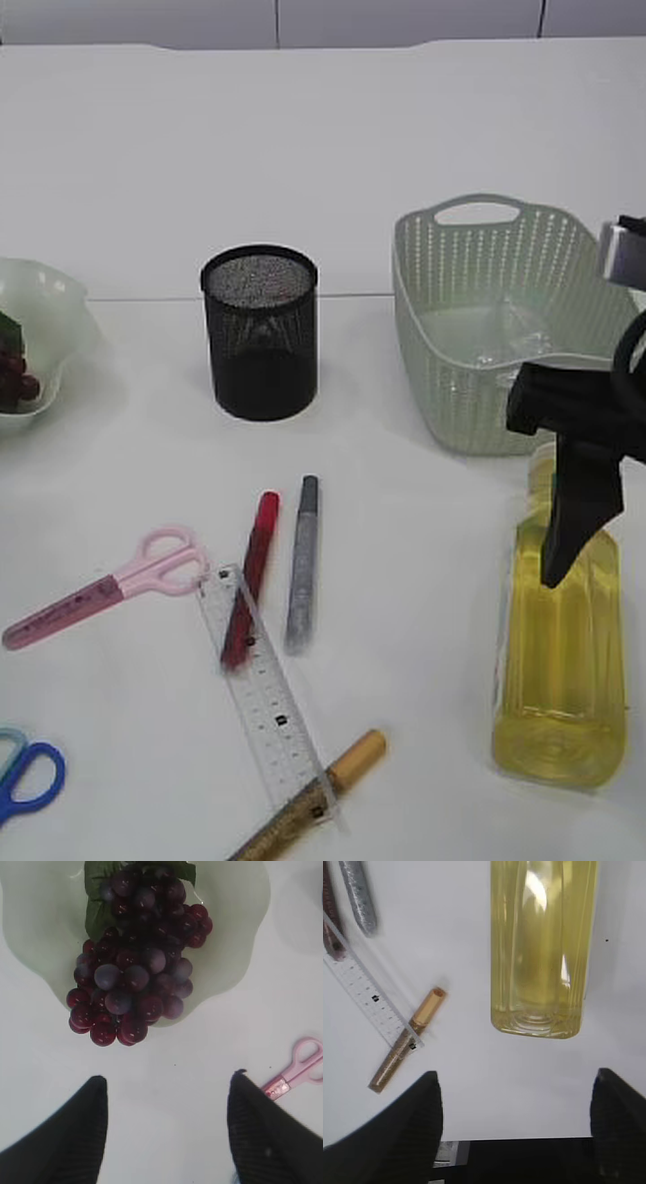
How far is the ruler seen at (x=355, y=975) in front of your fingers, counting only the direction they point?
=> 0.159 m
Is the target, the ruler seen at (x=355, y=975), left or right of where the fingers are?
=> Left
